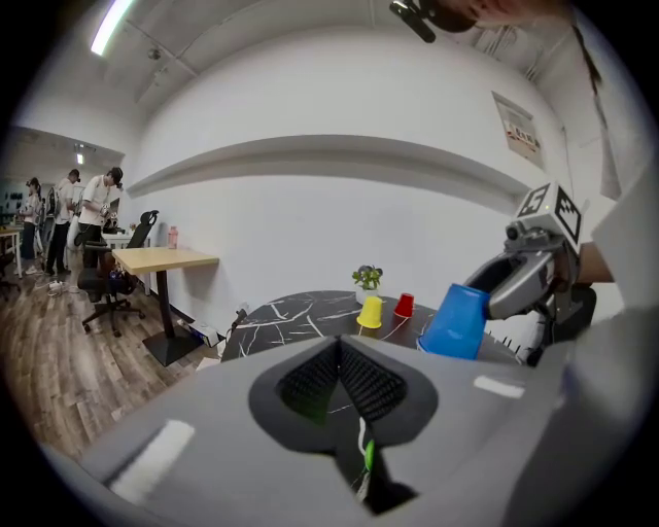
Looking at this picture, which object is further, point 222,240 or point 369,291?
point 222,240

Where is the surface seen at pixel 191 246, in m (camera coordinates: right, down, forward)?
(-1.205, -0.129, 1.053)

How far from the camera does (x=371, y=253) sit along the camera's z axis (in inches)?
31.70

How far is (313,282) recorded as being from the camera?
87.5 centimetres

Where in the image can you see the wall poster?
(523, 133)

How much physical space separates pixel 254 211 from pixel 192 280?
0.893m

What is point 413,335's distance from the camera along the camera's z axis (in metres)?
0.392

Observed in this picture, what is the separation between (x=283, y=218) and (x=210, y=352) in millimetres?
1152

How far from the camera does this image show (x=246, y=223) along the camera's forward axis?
92.7 centimetres

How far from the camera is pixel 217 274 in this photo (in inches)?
39.66

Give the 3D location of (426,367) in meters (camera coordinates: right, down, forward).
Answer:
(0.048, 0.054, 0.062)

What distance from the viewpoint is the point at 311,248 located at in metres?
0.861

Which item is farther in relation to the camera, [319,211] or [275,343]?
[319,211]

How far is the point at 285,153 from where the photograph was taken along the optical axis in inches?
33.10

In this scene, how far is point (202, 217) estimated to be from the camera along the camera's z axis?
100.5cm

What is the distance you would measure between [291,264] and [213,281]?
2.313 ft

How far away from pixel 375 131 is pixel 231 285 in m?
1.285
